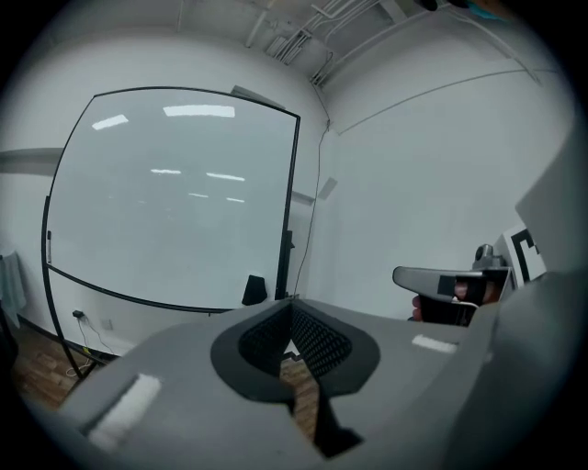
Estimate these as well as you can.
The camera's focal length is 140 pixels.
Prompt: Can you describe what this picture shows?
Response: A wide-angle view from a gripper's camera shows dark gripper jaws in front, a framed whiteboard on a stand, plain walls, and part of a hand near a second device on the right.

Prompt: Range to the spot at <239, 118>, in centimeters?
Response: 45

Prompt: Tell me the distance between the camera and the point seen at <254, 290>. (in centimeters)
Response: 46

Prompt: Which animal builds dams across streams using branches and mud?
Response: The beaver

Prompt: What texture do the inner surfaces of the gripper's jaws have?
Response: A grid of small bumps or holes

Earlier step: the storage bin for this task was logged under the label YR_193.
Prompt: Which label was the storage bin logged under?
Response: YR_193

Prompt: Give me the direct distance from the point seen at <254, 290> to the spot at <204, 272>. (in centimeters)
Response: 18

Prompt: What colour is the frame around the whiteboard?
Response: The frame around the whiteboard is black.

